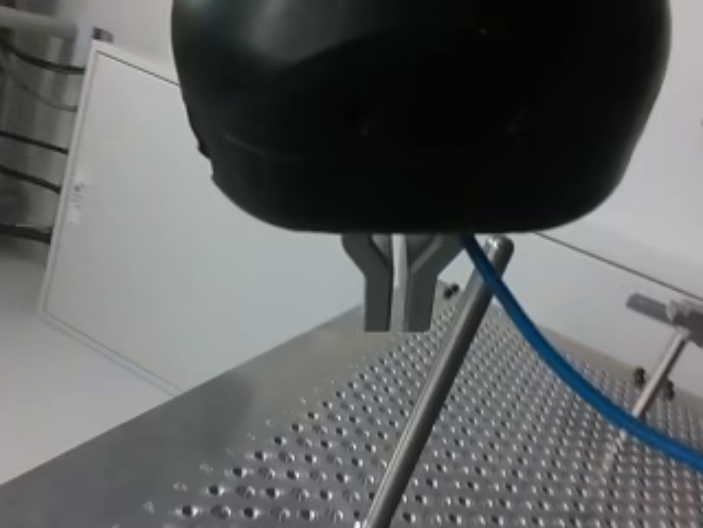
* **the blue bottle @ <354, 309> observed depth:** Not in the image.
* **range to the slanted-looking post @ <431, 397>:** 0.28 m.
